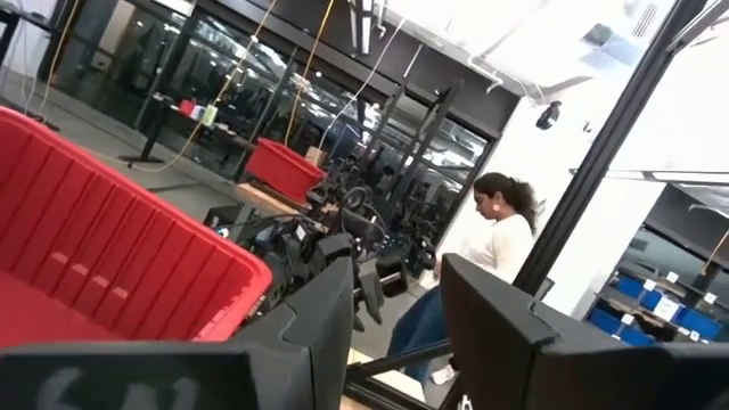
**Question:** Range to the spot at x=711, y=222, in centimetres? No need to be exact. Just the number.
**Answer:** 464

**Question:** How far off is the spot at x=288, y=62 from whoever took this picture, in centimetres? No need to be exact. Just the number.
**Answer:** 482

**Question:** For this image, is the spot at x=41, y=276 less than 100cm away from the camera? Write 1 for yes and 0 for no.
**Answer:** 1

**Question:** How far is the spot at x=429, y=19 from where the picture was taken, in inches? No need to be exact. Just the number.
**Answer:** 173

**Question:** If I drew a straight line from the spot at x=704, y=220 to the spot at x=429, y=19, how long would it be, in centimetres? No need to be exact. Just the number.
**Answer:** 432

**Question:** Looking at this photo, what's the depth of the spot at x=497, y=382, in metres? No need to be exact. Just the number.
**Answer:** 0.07

